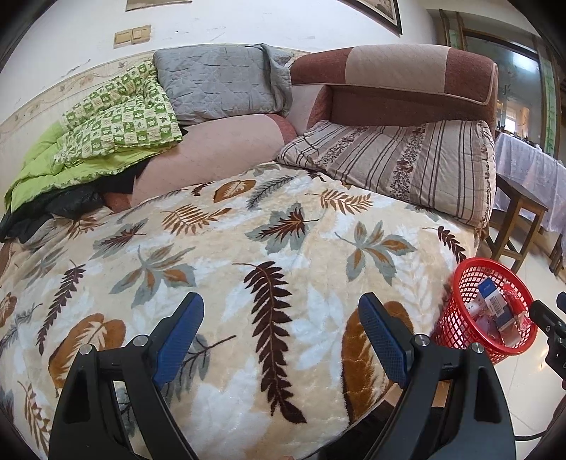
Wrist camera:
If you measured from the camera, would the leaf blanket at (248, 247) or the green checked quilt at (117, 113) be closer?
Weighing the leaf blanket at (248, 247) against the green checked quilt at (117, 113) for camera distance, the nearer is the leaf blanket.

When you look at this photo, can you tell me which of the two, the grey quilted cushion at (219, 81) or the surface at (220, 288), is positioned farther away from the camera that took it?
Between the grey quilted cushion at (219, 81) and the surface at (220, 288), the one lying at greater depth is the grey quilted cushion at (219, 81).

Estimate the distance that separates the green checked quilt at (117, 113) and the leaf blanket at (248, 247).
The green checked quilt at (117, 113) and the leaf blanket at (248, 247) are 63.8 centimeters apart.

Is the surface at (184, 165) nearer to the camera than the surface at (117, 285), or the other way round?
Checking the surface at (117, 285) against the surface at (184, 165), the one with less depth is the surface at (117, 285).

